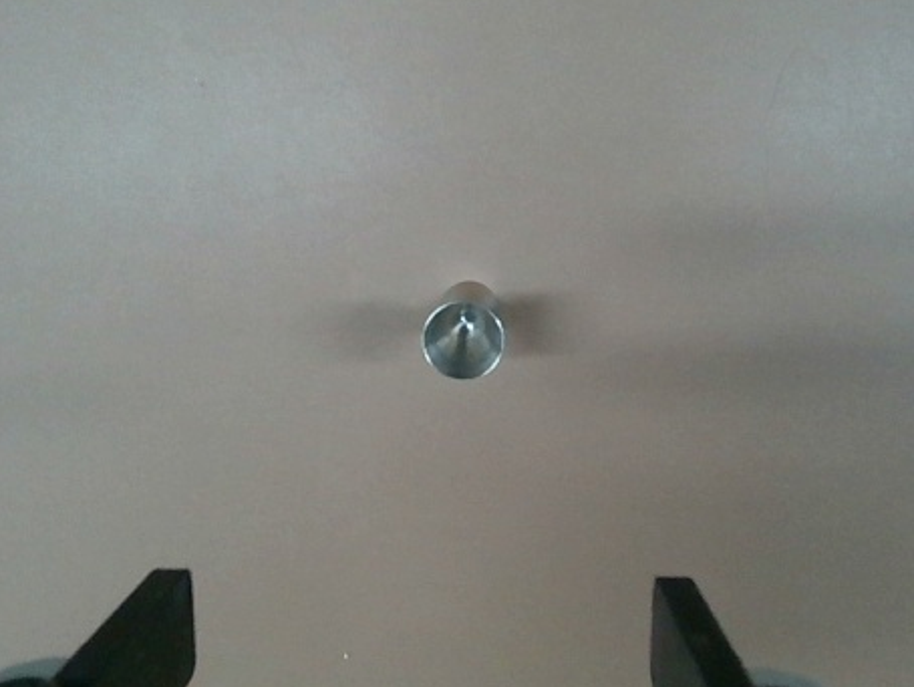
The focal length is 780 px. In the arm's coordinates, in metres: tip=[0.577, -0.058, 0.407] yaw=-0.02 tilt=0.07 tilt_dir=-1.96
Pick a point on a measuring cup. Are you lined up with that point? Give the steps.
Measuring cup: at (464, 337)
Spot straight below the gripper: (468, 347)
Gap right in the image: about -0.003 m
Gap up in the image: about 0.005 m
Image right, in the arm's axes = (cos(yaw), sin(yaw)) = (cos(-0.02), sin(-0.02)) = (1.000, -0.020)
Image up, in the arm's axes = (-sin(yaw), cos(yaw)) = (0.020, 1.000)
Move = gap right * image right + gap up * image up = -0.003 * (1.000, -0.020) + 0.005 * (0.020, 1.000) = (-0.003, 0.005) m
New position = tip + move = (0.577, -0.058) + (-0.003, 0.005) = (0.574, -0.053) m
Distance to move = sqrt((-0.003)^2 + 0.005^2) = 0.006 m
Lined up (within 0.02 m)? 0.006 < 0.02, so yes
